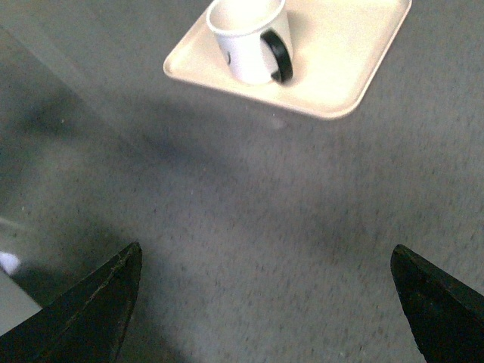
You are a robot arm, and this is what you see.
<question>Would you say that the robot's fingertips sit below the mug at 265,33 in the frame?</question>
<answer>yes</answer>
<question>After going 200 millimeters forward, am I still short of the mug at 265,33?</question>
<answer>yes</answer>
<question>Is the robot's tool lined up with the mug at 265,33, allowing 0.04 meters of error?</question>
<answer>no</answer>
